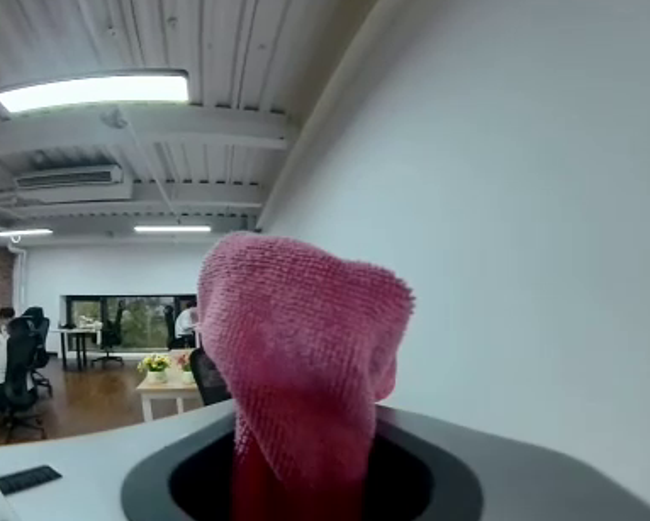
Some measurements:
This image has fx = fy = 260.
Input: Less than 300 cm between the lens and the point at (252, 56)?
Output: yes
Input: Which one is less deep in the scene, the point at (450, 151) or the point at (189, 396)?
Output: That would be the point at (450, 151).
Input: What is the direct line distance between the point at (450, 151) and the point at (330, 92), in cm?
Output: The distance is about 112.8 cm.
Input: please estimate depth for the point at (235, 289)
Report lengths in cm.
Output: It's roughly 6.7 cm from the lens.
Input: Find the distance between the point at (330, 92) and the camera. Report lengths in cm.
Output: About 157.7 cm.
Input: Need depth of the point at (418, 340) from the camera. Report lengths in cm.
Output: Close to 96.9 cm.
